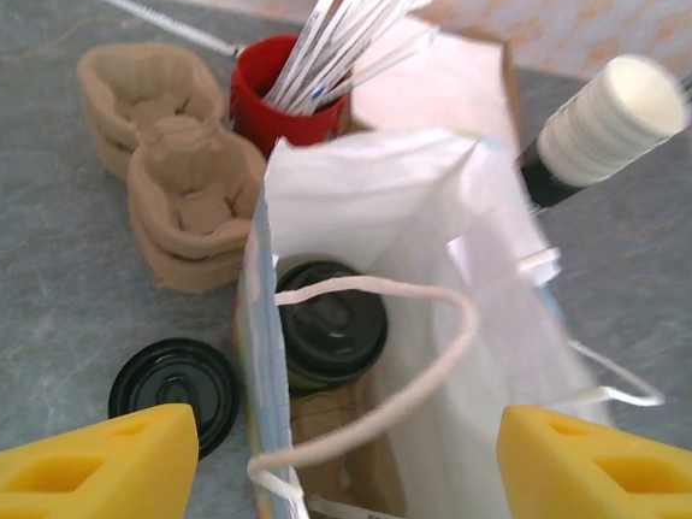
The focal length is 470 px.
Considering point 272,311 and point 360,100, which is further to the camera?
point 360,100

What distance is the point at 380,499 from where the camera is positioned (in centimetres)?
38.3

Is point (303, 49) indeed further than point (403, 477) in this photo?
Yes

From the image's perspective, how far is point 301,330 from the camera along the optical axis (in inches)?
12.31

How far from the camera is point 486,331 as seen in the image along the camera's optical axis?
257 mm

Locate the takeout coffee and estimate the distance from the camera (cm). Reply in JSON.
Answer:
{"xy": [330, 323], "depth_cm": 32.0}

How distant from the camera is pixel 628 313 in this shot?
0.574 metres

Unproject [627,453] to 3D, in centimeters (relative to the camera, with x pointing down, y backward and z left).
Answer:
(2.9, -7.1, -4.2)

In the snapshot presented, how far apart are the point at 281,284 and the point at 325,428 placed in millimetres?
150

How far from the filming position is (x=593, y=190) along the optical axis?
25.26 inches

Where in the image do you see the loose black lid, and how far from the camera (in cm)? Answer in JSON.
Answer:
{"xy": [176, 390], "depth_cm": 35.7}

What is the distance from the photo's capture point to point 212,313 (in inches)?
16.83

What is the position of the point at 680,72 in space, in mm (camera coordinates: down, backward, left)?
(-309, -778, -555)

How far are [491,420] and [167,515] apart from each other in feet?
0.704

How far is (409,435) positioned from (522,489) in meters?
0.286

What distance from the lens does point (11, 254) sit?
0.396 metres

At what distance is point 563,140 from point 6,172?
53.0cm

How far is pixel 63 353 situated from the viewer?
0.380 meters

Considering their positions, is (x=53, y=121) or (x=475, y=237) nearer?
(x=475, y=237)
